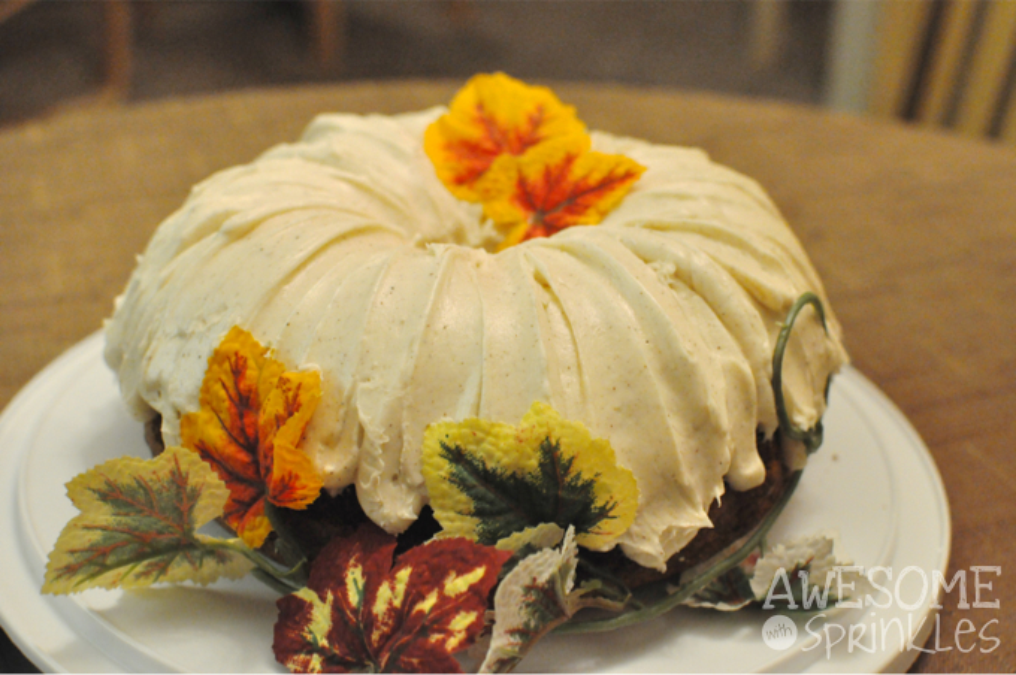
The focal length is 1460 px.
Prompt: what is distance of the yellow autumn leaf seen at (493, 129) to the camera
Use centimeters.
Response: Somewhere near 59.3 cm.

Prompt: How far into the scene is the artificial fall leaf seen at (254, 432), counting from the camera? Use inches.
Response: Roughly 18.9 in.

